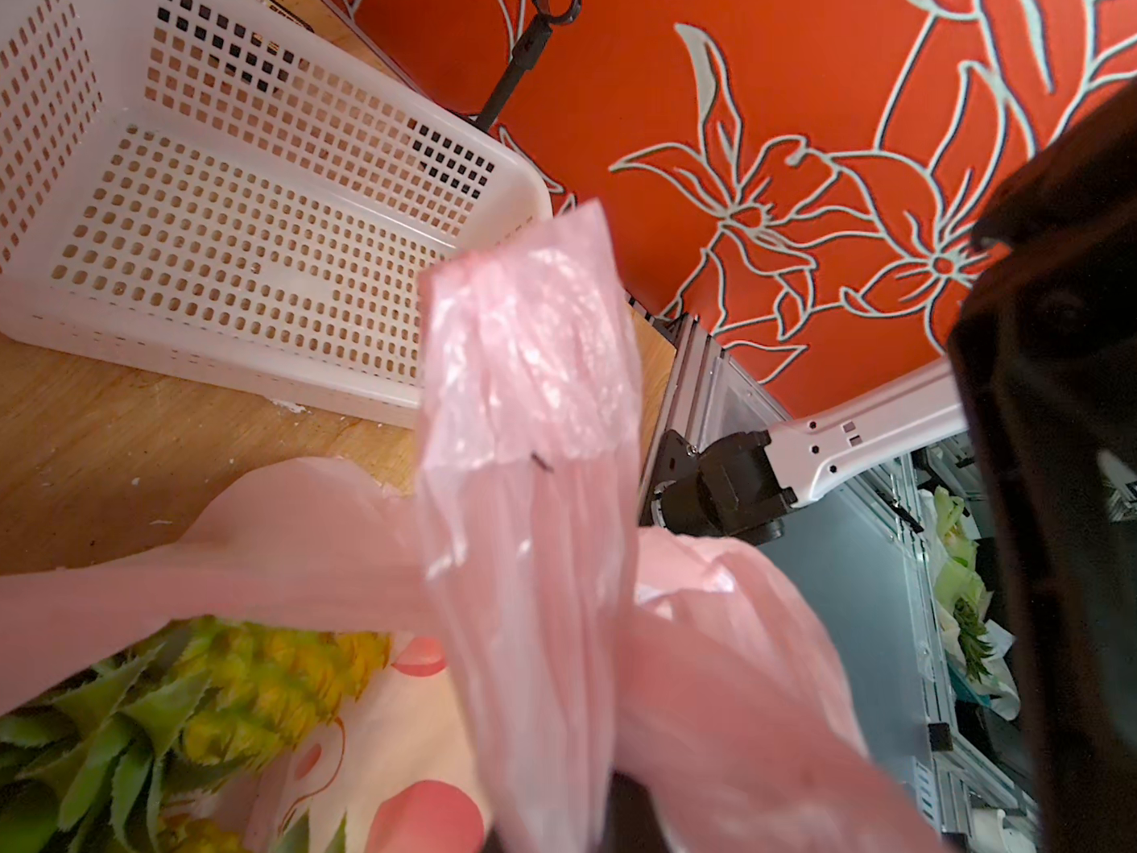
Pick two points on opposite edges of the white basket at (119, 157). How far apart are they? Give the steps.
Physical span ≈ 25.2 cm
Opposite edges: (95, 357), (282, 17)
Span in the image = √((282 − 95)² + (357 − 17)²) = 388 px
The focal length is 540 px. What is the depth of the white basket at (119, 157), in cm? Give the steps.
Depth = focal length × physical span / span in the image = 540 × 25.2 / 388 = 35.1 cm
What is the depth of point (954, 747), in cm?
67.5
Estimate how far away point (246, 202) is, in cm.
42.0
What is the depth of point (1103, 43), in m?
0.478
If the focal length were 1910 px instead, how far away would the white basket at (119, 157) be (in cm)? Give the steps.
Depth = focal length × physical span / span in the image = 1910 × 25.2 / 388 = 124.1 cm
